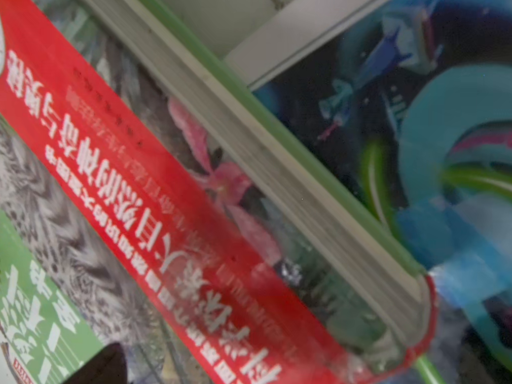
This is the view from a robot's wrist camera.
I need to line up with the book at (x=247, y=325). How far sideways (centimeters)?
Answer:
left 1.1 centimeters
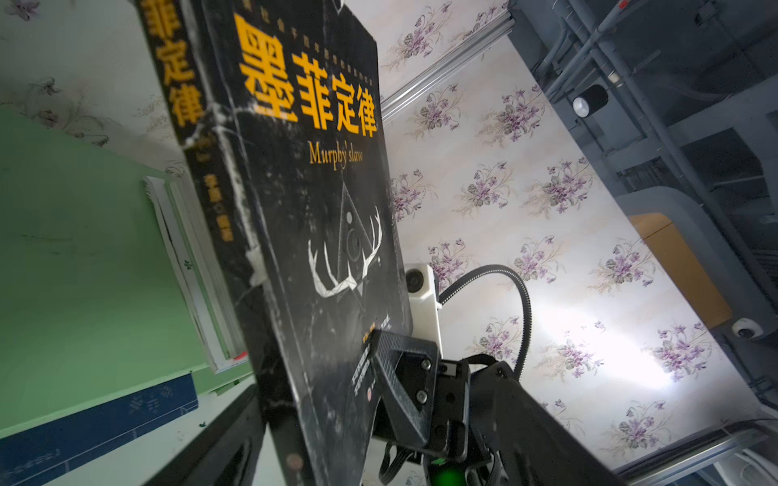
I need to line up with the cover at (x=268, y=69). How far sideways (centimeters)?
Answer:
left 4.1 centimeters
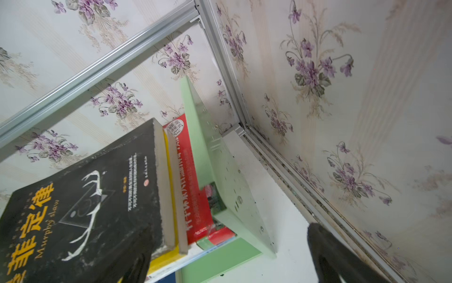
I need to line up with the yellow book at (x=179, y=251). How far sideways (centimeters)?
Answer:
left 4.0 centimeters
